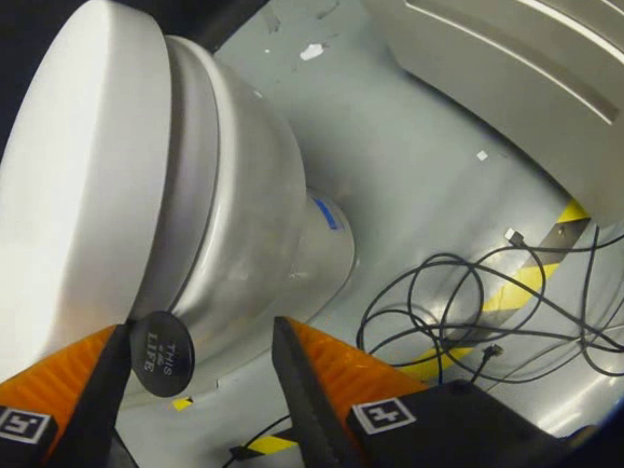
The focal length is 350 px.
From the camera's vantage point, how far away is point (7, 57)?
1.773 ft

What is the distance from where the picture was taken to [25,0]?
1.433 ft

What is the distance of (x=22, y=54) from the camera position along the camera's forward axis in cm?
57.1

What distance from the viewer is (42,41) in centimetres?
58.7

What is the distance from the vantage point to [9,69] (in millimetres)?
577
